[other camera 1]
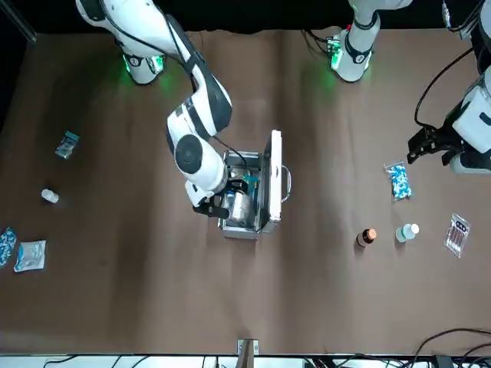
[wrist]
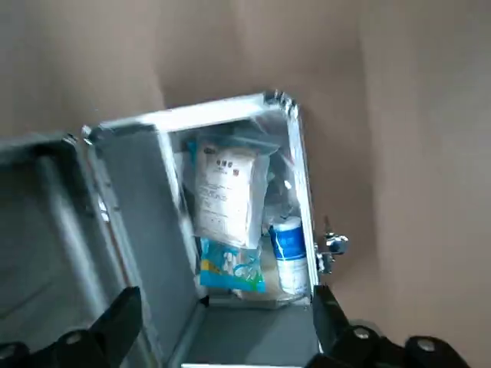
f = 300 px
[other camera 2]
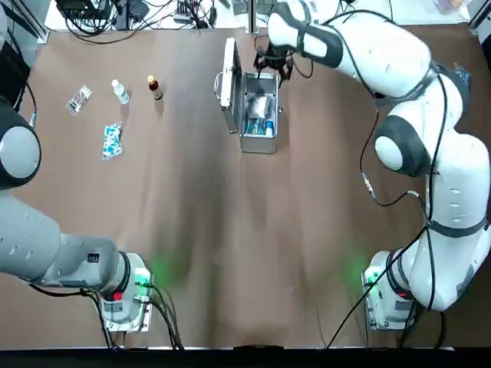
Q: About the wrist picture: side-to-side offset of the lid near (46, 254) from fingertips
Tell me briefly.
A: Just about 14.0 centimeters to the left.
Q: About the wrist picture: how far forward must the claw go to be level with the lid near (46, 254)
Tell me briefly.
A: Roughly 6.2 centimeters ahead of the tips.
